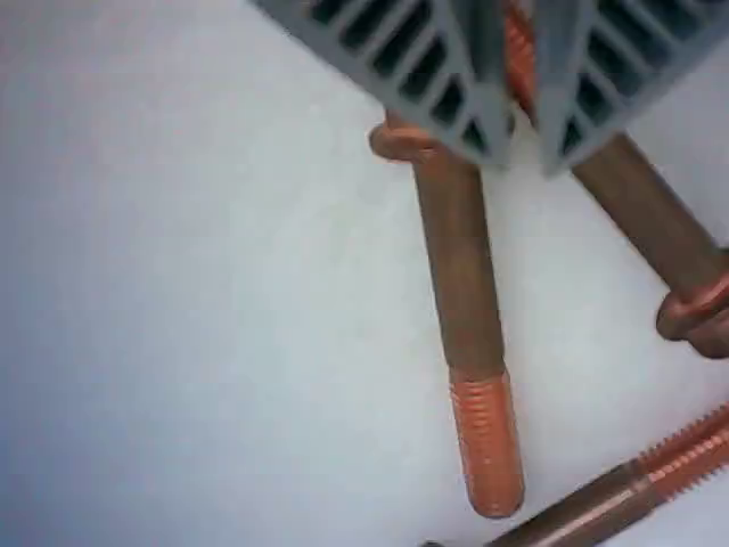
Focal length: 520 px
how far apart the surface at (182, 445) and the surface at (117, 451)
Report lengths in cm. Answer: approx 1.8 centimetres
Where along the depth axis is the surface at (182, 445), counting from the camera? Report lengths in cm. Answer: About 14.3 centimetres from the camera.
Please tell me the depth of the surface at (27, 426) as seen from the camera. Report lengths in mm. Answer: Somewhere near 143 millimetres.
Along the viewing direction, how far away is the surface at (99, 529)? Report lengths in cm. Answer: 13.7 centimetres or so.
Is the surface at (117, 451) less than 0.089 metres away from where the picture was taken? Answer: No.
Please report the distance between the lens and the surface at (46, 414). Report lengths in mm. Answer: 144 millimetres.
